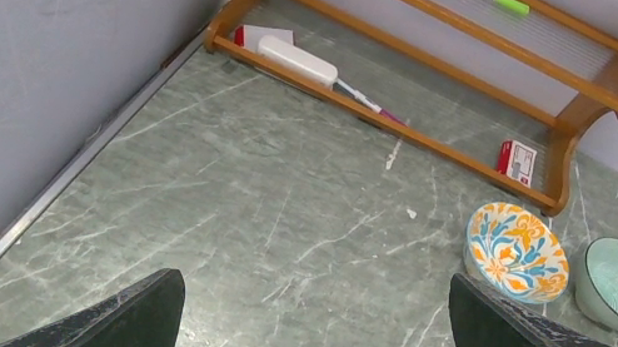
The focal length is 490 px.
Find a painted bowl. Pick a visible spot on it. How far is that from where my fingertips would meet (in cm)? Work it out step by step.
Where the fingertips would meet: at (322, 284), depth ≈ 14.9 cm
Painted bowl: at (513, 251), depth ≈ 56.1 cm
Ahead = object depth − fingertip depth = 56.1 − 14.9 = 41.2 cm
Right of the fingertips ≈ 22.2 cm
Down from the fingertips ≈ 1.4 cm
Distance = √(ahead² + right² + down²) = √(41.2² + 22.2² + 1.4²) = 46.8 cm
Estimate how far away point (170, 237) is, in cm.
46.1
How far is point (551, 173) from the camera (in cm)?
66.0
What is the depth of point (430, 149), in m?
0.613
